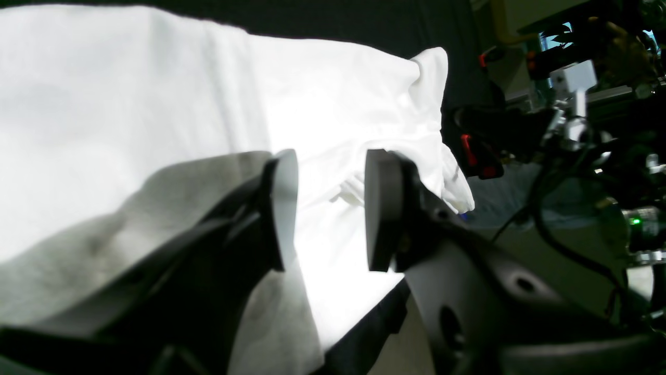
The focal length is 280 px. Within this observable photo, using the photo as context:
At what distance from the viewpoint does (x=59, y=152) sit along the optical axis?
97 mm

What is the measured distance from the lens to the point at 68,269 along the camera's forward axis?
0.095 metres

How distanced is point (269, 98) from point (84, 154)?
0.308 feet

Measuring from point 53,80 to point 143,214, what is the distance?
2.20 inches

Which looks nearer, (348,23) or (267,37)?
(267,37)

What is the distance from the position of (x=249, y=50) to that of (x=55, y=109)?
0.094 m

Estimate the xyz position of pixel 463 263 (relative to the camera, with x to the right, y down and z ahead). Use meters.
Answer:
(0.029, 0.017, 0.066)

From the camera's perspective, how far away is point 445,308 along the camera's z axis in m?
0.073

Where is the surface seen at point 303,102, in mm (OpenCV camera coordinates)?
(-23, -58, 185)

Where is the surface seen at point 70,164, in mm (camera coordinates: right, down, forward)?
(-95, -9, 99)

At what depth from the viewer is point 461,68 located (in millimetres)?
460

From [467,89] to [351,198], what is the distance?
0.379 meters

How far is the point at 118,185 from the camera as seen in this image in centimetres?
10.8

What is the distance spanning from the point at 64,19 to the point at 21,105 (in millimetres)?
36

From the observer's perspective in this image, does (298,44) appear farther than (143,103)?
Yes

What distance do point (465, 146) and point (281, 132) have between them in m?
0.345

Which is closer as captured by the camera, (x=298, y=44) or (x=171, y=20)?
(x=171, y=20)

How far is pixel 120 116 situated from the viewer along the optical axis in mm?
112

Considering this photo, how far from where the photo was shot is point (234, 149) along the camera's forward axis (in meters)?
0.144

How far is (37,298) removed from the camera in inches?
3.48

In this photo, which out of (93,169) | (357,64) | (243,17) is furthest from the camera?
(357,64)

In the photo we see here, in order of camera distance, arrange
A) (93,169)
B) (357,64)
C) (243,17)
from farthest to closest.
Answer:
(357,64), (243,17), (93,169)

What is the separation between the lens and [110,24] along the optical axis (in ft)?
0.363
